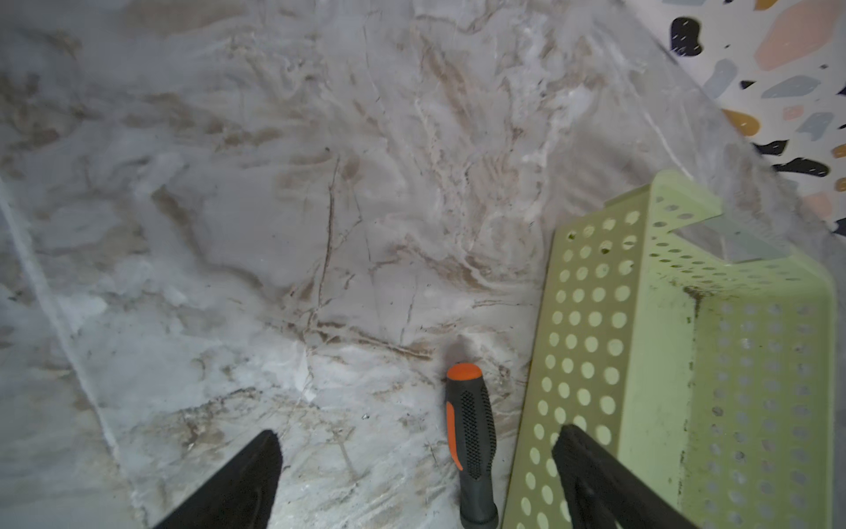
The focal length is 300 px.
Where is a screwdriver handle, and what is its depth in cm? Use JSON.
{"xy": [471, 432], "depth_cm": 17.8}
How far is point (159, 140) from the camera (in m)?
0.16
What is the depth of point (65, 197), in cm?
14.7
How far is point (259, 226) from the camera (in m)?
0.17
